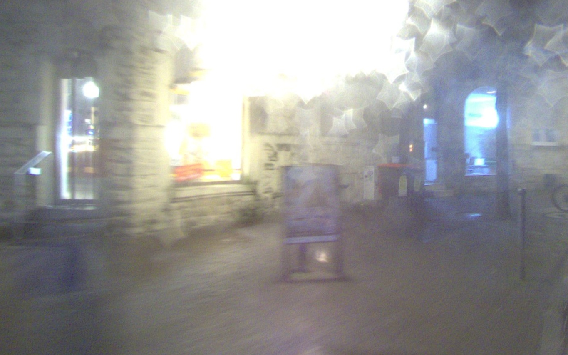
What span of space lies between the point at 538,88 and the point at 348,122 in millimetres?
9997

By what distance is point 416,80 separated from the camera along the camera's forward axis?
12022 millimetres

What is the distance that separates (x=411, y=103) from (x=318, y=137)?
4.27 m

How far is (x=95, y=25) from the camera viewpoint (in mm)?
1585

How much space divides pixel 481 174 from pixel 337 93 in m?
7.77

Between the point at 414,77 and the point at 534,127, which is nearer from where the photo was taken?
the point at 414,77

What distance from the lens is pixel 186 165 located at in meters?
7.26

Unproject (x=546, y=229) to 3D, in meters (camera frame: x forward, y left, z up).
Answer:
(7.51, -4.88, -0.92)

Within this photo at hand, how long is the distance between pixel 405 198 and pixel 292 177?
19.5ft

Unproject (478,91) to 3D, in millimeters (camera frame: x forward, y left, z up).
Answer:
(15571, -7582, 3213)

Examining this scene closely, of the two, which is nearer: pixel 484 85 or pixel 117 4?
pixel 117 4

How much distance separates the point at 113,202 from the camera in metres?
6.43

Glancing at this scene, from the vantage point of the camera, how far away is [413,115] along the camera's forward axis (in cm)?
1214

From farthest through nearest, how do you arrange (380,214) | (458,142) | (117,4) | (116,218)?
(458,142) > (380,214) > (116,218) > (117,4)

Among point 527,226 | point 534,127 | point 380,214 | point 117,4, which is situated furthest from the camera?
point 534,127

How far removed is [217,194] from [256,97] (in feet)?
6.77

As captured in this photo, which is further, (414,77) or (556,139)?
(556,139)

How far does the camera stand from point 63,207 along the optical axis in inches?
258

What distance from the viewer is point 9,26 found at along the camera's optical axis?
670cm

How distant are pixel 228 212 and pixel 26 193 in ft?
10.5

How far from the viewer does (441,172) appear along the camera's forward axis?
1324cm

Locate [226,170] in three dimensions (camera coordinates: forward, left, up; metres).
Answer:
(7.94, 1.08, 0.14)

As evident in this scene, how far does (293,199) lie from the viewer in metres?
4.77
